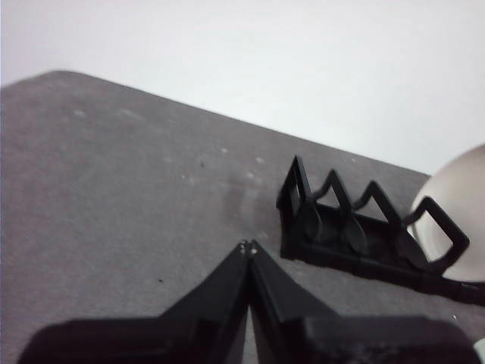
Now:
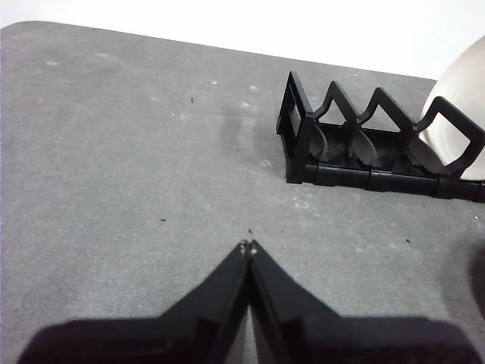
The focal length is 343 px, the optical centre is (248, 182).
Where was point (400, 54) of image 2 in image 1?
[396, 147]
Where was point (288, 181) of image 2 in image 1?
[281, 256]
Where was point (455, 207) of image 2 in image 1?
[436, 304]
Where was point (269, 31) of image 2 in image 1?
[280, 110]
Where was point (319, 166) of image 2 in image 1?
[312, 245]
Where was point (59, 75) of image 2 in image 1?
[85, 126]
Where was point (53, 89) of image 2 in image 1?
[77, 139]
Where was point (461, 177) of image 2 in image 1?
[443, 276]
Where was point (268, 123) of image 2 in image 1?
[269, 196]
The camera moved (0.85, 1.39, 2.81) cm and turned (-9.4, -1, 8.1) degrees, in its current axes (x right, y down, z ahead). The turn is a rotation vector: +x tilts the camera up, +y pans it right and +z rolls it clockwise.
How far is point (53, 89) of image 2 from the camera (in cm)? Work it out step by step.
Same point in image 1: (77, 139)
Lens distortion: small
Without the rotation = (77, 139) rotated by (9.4, 1, -8.1) degrees = (71, 106)
Parallax in x = 71 - 53 = 18 px
Pixels from centre = 71 - 248 = -177 px
Depth = (focal length * move right - pixels from centre * move ahead) / parallax = (343 * 0.85 - (-177) * 2.81) / 18 = (291.55 - (-497.37)) / 18 = 788.92 / 18 = 43.8 cm
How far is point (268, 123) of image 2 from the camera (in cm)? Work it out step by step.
Same point in image 1: (269, 196)
Lens distortion: small
Without the rotation = (269, 196) rotated by (9.4, 1, -8.1) degrees = (273, 136)
Parallax in y = 136 - 123 = 13 px
Pixels from centre = 136 - 182 = -46 px
Depth = (focal length * move down - pixels from centre * move ahead) / parallax = (343 * 1.39 - (-46) * 2.81) / 13 = (476.77 - (-129.26)) / 13 = 606.03 / 13 = 46.6 cm
